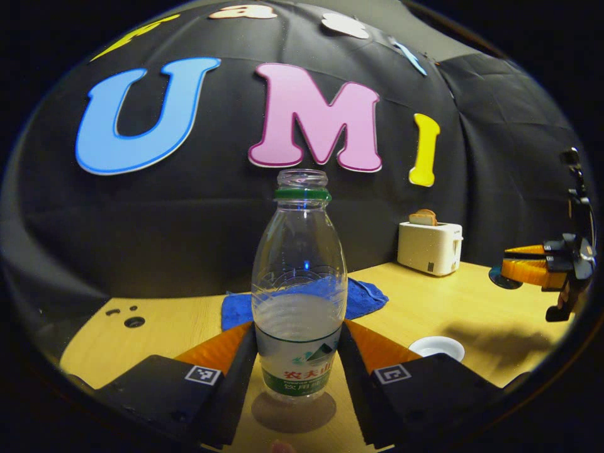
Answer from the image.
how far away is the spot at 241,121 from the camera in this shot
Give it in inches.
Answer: I'd say 13.8 in.
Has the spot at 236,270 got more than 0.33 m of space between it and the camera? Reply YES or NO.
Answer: YES
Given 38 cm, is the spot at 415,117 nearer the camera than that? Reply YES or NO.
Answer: NO
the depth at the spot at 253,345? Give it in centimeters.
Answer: 11.0 cm or so.
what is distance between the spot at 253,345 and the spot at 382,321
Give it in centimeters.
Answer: Looks like 30.9 cm.
